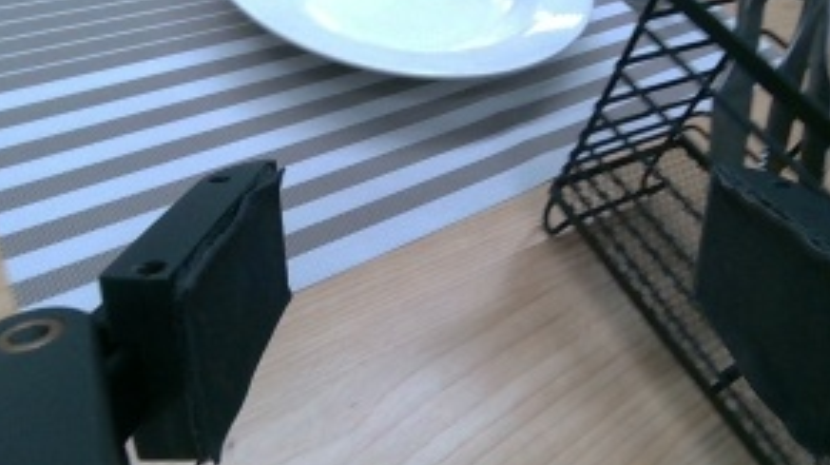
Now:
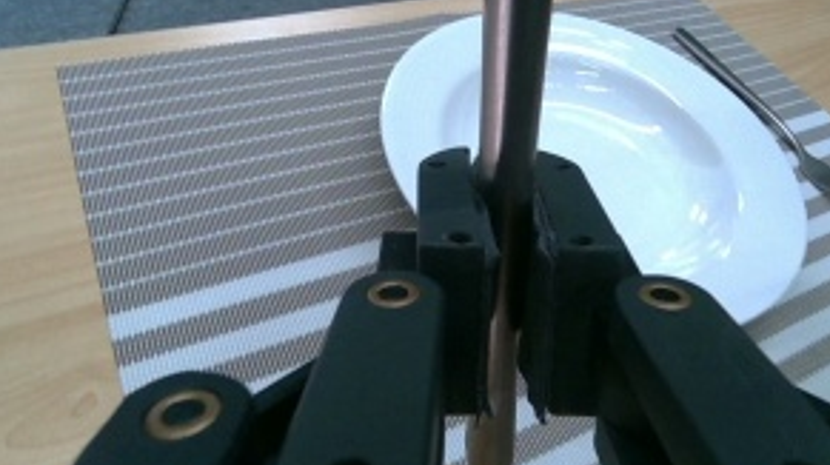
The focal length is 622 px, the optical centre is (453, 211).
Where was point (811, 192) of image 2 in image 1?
[625, 8]
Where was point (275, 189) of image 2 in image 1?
[118, 13]
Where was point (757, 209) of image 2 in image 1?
[555, 0]
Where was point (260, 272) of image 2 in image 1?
[103, 70]
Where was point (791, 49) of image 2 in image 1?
out of view
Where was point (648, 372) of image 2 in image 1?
on the gripper
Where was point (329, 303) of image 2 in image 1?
[167, 90]
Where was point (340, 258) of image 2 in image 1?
[179, 59]
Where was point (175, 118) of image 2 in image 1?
out of view
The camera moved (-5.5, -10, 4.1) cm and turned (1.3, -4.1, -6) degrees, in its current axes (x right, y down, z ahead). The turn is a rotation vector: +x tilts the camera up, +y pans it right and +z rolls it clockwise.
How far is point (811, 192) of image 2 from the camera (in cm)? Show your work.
Same point in image 1: (625, 8)
Lens distortion: small
Without the rotation = (625, 8) rotated by (-1.3, 4.1, 6) degrees = (693, 41)
Parallax in y = 41 - 192 = -151 px
Pixels from centre = 41 - 211 = -170 px
Depth = (focal length · move down - pixels from centre · move ahead) / parallax = (622 · (-10) - (-170) · 4.1) / (-151) = (-6220 - (-697)) / (-151) = -5523 / (-151) = 36.6 cm
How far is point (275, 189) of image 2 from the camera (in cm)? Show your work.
Same point in image 1: (118, 13)
Lens distortion: small
Without the rotation = (118, 13) rotated by (-1.3, 4.1, 6) degrees = (196, 5)
Parallax in y = 5 - 189 = -184 px
Pixels from centre = 5 - 211 = -206 px
Depth = (focal length · move down - pixels from centre · move ahead) / parallax = (622 · (-10) - (-206) · 4.1) / (-184) = (-6220 - (-844.6)) / (-184) = -5375.4 / (-184) = 29.2 cm
